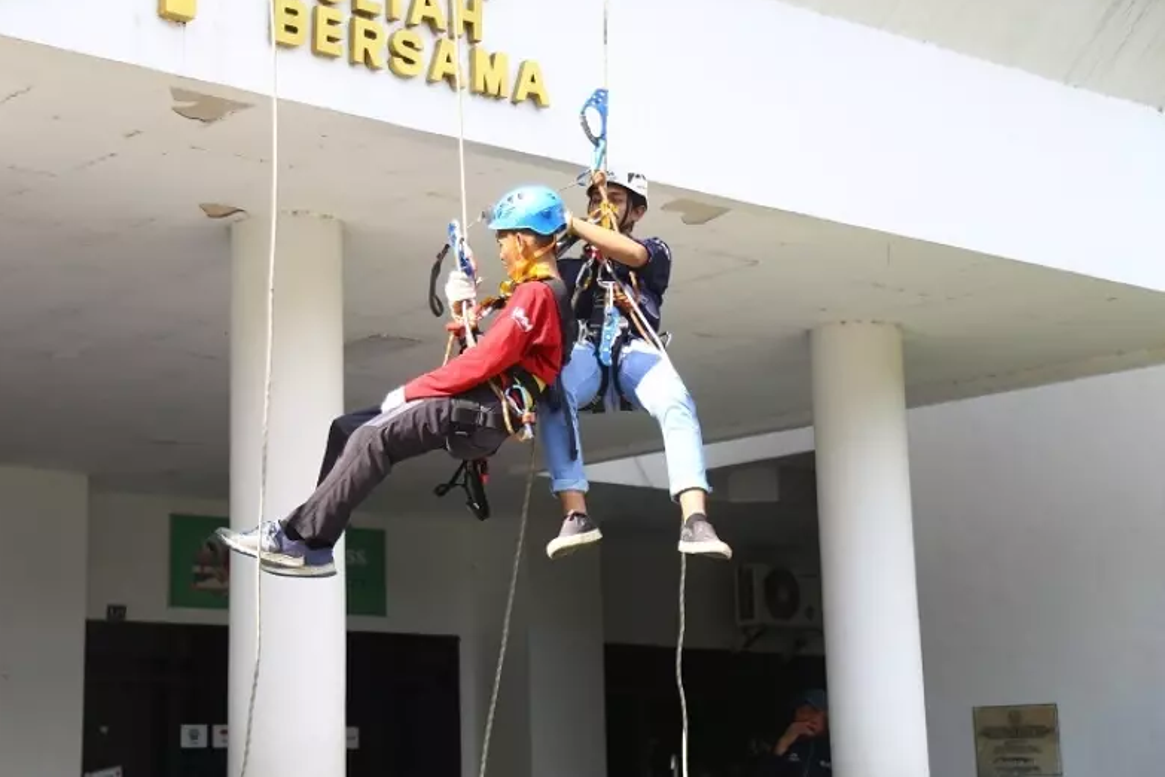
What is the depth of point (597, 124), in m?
7.180
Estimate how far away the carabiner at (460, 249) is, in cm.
633.2
